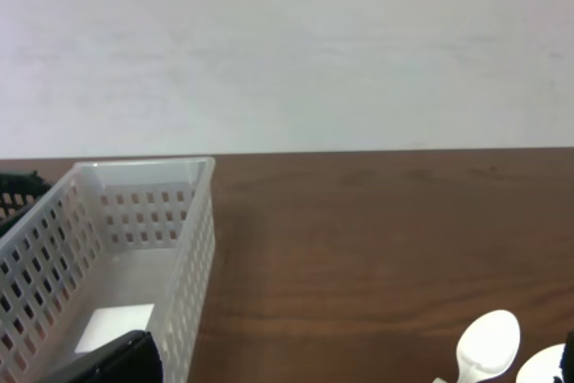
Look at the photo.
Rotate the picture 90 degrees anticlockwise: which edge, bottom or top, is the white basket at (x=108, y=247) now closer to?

Bottom

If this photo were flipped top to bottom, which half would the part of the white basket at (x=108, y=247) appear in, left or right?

Left

